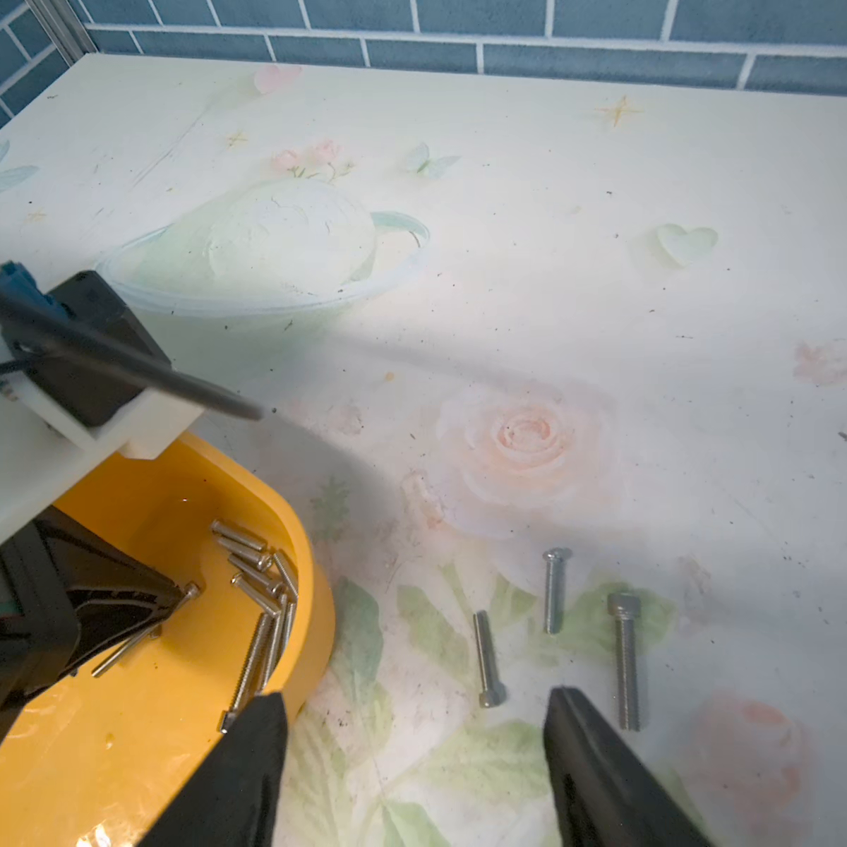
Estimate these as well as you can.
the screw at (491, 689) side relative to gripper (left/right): Right.
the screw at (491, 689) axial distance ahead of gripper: 7.3 cm.
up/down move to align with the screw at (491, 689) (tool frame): Down by 8.9 cm.
